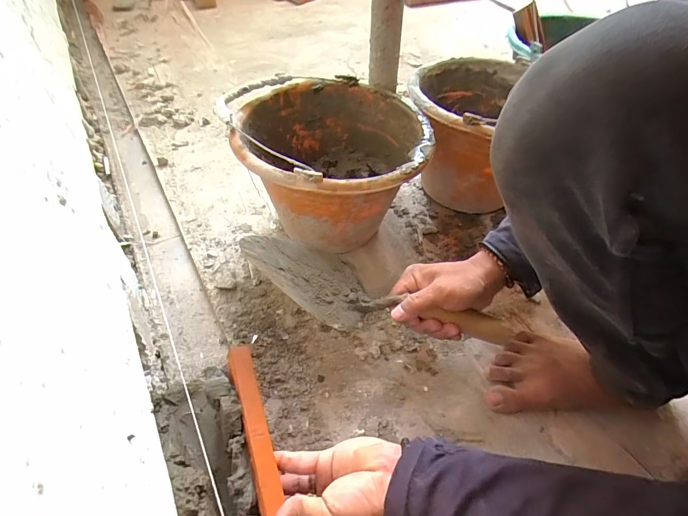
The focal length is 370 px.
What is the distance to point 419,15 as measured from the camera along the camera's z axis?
1.048m

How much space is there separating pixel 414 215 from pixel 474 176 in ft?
0.377

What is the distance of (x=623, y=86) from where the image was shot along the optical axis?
173 mm

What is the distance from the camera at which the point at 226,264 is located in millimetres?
546

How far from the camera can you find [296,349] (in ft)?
1.531

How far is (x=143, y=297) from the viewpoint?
0.509 metres

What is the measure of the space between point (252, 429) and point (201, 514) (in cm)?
7.4

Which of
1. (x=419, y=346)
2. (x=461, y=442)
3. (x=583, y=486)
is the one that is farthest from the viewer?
(x=419, y=346)

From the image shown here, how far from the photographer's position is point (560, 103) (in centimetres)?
19.1

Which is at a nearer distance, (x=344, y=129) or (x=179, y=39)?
(x=344, y=129)

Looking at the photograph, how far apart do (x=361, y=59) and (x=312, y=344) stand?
29.30 inches

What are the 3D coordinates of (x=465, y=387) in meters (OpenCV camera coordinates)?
(0.148, 0.158, 0.453)

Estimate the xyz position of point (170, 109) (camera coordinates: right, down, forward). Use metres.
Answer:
(-0.348, -0.299, 0.747)

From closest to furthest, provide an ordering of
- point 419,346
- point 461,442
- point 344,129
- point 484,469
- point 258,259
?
point 484,469
point 258,259
point 461,442
point 419,346
point 344,129

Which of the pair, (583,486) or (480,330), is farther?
(480,330)

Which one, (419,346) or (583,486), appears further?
(419,346)

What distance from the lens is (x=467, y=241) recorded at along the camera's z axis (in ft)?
1.930

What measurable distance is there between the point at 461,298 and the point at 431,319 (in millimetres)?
41

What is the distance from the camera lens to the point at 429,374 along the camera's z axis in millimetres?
459

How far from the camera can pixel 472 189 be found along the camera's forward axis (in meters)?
0.569

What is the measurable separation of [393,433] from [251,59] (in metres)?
0.844

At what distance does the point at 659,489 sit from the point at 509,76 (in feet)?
1.976

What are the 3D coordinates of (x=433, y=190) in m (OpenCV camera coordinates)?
(0.145, -0.109, 0.607)
